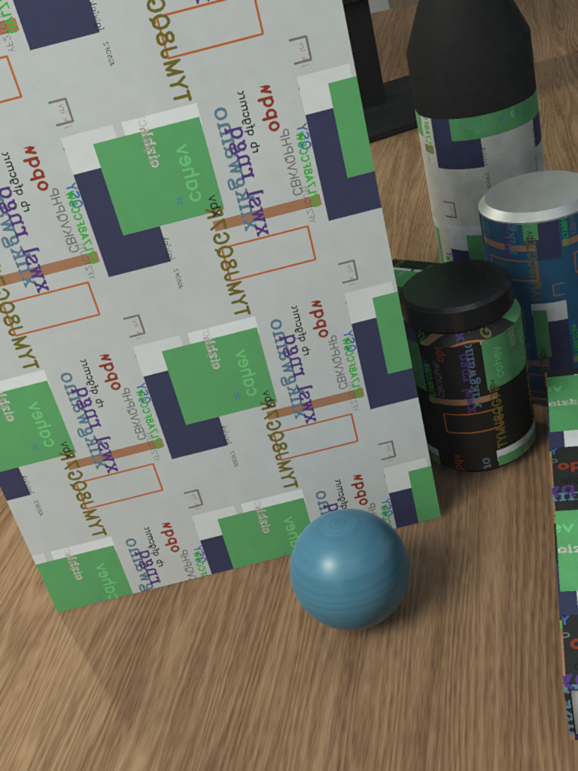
Question: between the ball at <349, 569> and the jar at <469, 364> which is further from camera
Answer: The jar

Question: how about point <575, 196>, is it farther than 24 cm from the camera
Yes or no?
Answer: Yes

Question: Answer this for the image: point <360, 358> closer to the camera than point <10, 92>? Yes or no?
Answer: No

Question: If you measured straight from the jar at <469, 364> to the ball at <349, 569> with a ruler, what would you get?
Answer: 13.5 cm

Question: Check if point <428, 156> is closer to camera than point <430, 305>. Yes or no?
Answer: No

Question: From where this photo was taken, how far away is point <516, 490>?
Answer: 55.0 cm

Question: dist point <10, 92> to point <360, 358>?
Answer: 19.6 cm

Question: How far is point <167, 506> from me, looking through this camera?
Answer: 52.3 cm

